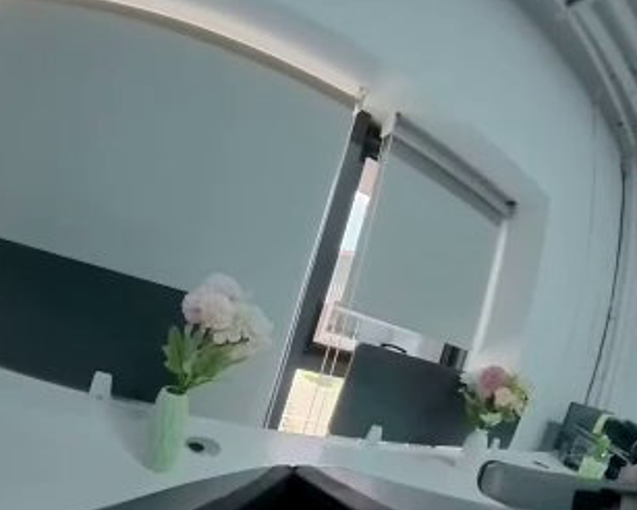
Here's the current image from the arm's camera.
**Question:** Distance of the spot at pixel (183, 262) relative to the spot at pixel (299, 455)?
A. 23.4 cm
B. 51.2 cm
**Answer:** B.

**Question:** Between the spot at pixel (1, 372) and the spot at pixel (50, 384), how far is it?
A. 10.4 cm
B. 35.8 cm
C. 19.3 cm
D. 66.7 cm
**Answer:** A.

**Question:** I'm checking: the spot at pixel (1, 372) further than 20 cm from the camera?
A. No
B. Yes
**Answer:** B.

**Question:** what's the real distance the spot at pixel (281, 216) to the spot at pixel (478, 168)
A. 56.6 cm
B. 39.2 cm
C. 27.1 cm
D. 81.7 cm
**Answer:** D.

**Question:** Depth reading at the spot at pixel (281, 216)?
A. 39.8 cm
B. 82.7 cm
C. 19.1 cm
**Answer:** B.

